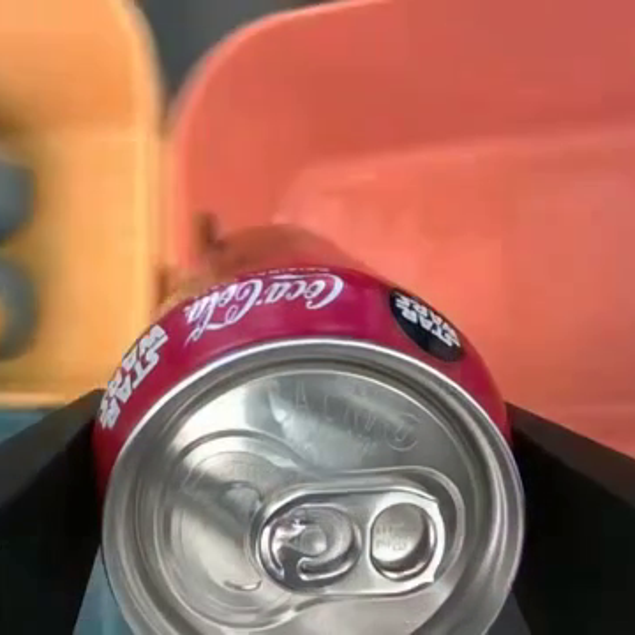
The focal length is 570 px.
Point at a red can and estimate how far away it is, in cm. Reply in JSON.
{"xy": [306, 461], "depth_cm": 8.3}
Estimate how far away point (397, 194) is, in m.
0.309
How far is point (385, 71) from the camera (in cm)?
24.6
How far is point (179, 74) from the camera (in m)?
0.346
